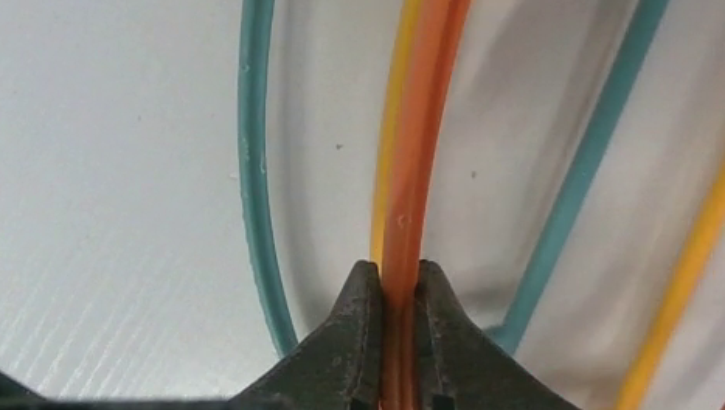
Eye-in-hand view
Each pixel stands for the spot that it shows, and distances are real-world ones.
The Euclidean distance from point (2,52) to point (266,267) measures 0.10 m.
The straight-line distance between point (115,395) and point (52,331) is 0.03 m.
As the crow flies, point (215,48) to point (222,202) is 0.04 m.
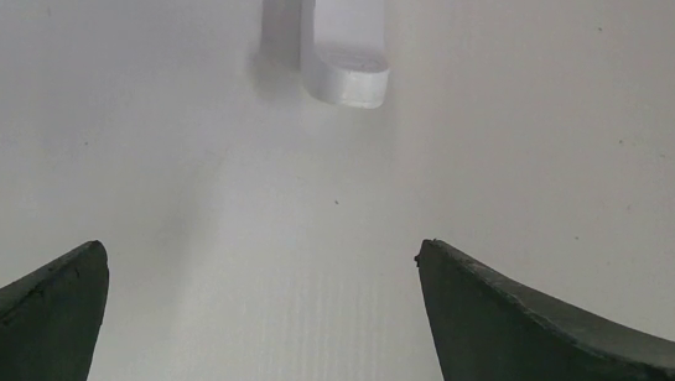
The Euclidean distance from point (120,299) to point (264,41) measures 0.12 m.
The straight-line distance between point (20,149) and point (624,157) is 0.27 m.
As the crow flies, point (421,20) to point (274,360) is 0.16 m.
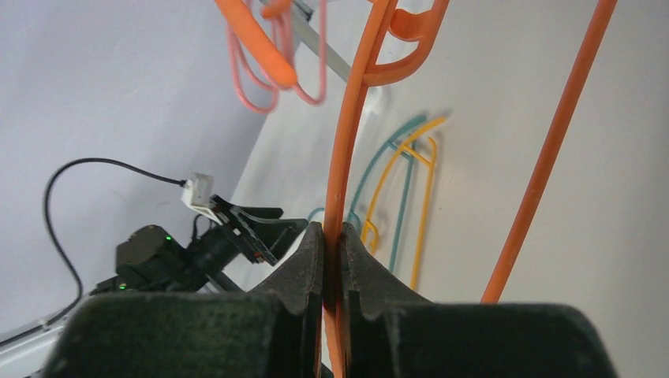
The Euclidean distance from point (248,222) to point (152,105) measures 0.47 m.
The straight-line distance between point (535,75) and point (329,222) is 0.44 m.
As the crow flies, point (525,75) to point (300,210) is 0.43 m.
